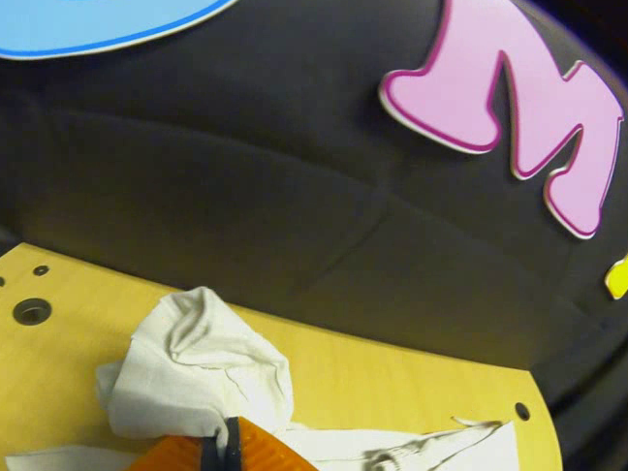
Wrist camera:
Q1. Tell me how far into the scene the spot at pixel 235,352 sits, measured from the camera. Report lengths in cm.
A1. 15.7 centimeters.

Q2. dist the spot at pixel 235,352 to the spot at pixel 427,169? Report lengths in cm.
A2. 21.4 centimeters.

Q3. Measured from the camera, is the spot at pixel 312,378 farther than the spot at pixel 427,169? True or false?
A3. True.

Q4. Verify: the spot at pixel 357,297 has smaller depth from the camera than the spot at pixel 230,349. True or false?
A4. False.

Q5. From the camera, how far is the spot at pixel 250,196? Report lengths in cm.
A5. 26.0 centimeters.

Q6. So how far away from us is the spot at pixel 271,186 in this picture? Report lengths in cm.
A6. 25.5 centimeters.

